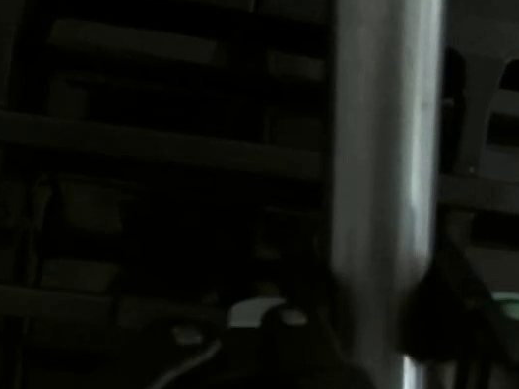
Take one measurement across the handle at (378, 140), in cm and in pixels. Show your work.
True size ≈ 2.4 cm
Edges: (332, 138), (438, 143)
Apparent size = sqrt((438 - 332)^2 + (143 - 138)^2) = 106 px
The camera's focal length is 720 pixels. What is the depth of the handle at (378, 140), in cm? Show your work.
Depth = focal length * true size / apparent size = 720 * 2.4 / 106 = 16.3 cm
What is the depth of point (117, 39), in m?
0.252
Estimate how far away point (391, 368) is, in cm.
16.0
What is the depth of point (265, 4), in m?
0.221
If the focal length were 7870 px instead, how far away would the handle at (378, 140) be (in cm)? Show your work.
Depth = focal length * true size / apparent size = 7870 * 2.4 / 106 = 178.2 cm
